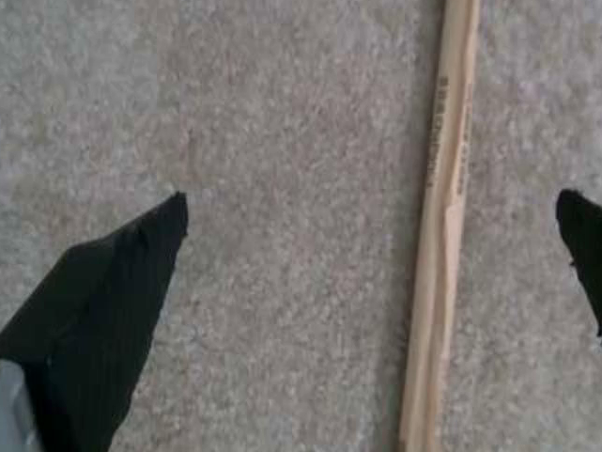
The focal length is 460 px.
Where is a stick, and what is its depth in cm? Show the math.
Position in the image: (443, 231)
Opposite edges: (425, 188), (464, 192)
Span in pixels = √((464 − 425)² + (192 − 188)²) = 39 px
True span ≈ 1.5 cm
Distance from the camera = focal length × true span / span in pixels = 460 × 1.5 / 39 = 17.7 cm
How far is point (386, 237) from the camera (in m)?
0.178
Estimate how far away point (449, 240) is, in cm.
17.0
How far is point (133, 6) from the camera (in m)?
0.170
